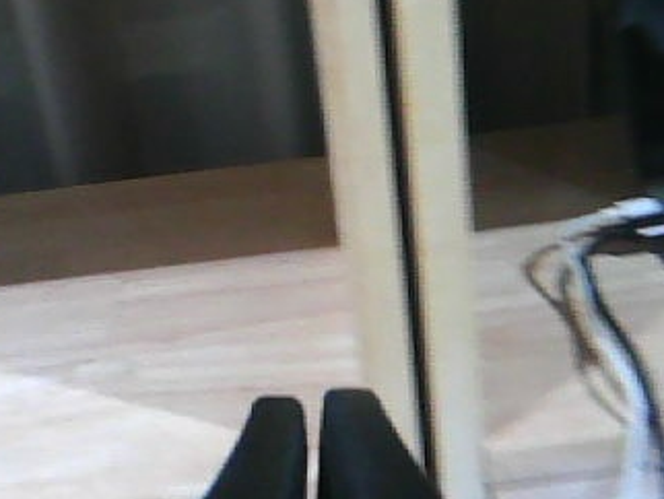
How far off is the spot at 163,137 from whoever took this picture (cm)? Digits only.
73
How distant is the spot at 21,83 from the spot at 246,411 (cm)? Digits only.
39
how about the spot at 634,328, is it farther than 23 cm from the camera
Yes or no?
Yes.
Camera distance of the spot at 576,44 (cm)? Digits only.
69
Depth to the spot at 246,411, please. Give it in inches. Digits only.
16
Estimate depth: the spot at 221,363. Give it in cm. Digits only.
45
